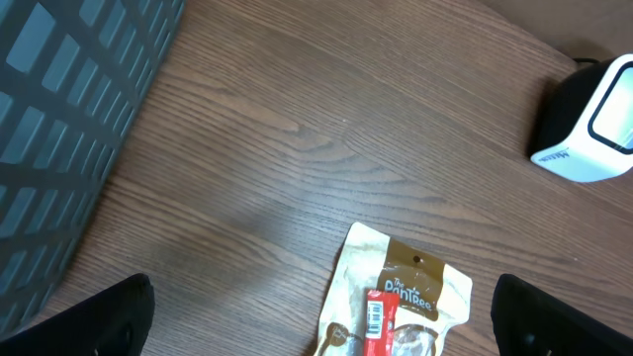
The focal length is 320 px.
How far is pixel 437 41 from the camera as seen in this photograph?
1.264ft

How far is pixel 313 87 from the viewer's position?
1.131 feet

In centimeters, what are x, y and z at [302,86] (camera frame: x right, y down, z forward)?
(-1.7, -9.8, 34.2)

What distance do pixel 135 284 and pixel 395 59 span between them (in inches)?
14.04

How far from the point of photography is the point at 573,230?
0.40 meters

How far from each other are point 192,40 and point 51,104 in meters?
0.18

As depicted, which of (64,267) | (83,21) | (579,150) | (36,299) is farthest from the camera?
(579,150)

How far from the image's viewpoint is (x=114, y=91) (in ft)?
0.75

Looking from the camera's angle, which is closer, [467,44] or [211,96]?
[211,96]

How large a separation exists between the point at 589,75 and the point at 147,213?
481mm

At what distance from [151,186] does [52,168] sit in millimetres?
111

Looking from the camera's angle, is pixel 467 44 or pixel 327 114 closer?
pixel 327 114

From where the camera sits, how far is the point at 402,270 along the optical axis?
0.33m

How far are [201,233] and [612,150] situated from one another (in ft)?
1.42

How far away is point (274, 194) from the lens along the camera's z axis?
0.33m

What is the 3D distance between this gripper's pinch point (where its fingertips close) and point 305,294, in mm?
241

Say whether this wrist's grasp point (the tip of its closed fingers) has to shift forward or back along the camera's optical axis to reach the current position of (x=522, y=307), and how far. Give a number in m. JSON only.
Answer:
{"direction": "back", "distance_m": 0.021}

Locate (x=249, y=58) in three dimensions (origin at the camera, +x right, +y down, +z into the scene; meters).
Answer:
(-0.071, -0.125, 0.333)

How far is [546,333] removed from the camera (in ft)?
0.22

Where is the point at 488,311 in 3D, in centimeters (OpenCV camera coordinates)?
(4.7, 3.7, 8.9)

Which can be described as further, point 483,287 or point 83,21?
point 483,287

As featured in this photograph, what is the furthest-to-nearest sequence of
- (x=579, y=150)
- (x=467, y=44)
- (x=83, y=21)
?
(x=467, y=44)
(x=579, y=150)
(x=83, y=21)

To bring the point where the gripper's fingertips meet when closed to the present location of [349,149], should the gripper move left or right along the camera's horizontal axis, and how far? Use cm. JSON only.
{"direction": "right", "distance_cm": 3.5}

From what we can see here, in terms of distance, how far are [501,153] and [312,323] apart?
297 millimetres

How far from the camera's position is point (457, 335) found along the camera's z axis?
13.89 inches

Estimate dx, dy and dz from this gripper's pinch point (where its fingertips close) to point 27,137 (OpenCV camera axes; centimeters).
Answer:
(-14.3, -5.4, 6.2)

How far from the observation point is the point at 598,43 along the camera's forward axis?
393mm
